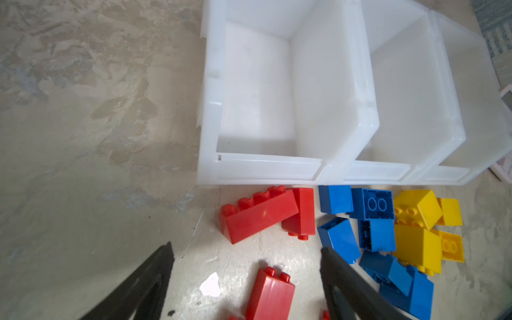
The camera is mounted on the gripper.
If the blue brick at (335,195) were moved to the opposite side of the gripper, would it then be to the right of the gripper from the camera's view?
No.
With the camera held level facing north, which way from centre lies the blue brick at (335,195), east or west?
East.
